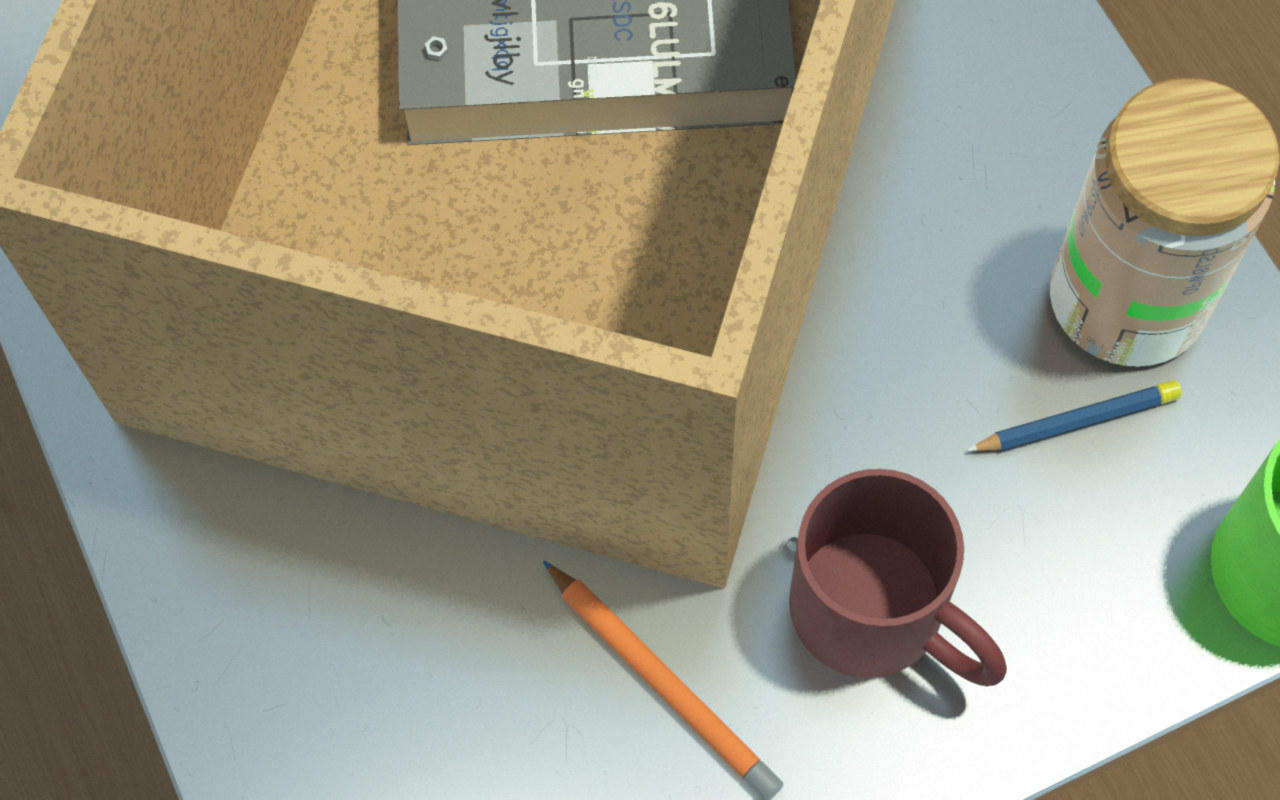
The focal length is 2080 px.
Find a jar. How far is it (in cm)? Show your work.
Location: (1163, 220)
Edge pixels: (1085, 180), (1238, 263)
Apparent span = √((1238 - 1085)² + (263 - 180)²) = 174 px
Real span ≈ 7.5 cm
Depth = focal length · real span / apparent span = 2080 · 7.5 / 174 = 89.7 cm
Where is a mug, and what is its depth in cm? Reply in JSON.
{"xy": [885, 573], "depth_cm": 94.6}
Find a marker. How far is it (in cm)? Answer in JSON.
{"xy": [667, 684], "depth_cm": 92.0}
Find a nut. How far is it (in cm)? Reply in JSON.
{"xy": [436, 42], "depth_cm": 101.9}
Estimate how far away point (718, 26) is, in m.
1.023
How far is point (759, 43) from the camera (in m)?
1.019
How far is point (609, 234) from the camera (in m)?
1.018
